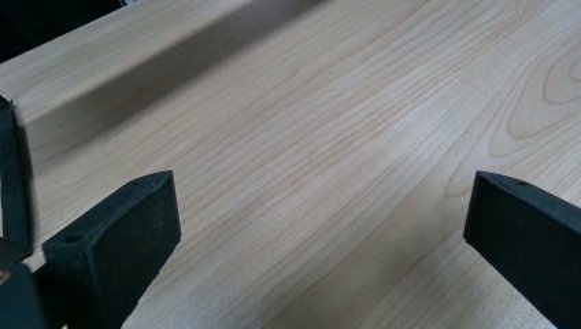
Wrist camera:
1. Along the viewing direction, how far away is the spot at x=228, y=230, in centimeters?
12.8cm
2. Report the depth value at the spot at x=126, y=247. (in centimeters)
6.7cm
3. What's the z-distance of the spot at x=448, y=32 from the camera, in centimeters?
19.3cm
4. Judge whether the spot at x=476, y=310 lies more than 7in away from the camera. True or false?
False
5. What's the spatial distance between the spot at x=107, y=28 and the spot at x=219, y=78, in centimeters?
20.8cm
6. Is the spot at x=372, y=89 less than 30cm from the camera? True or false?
True
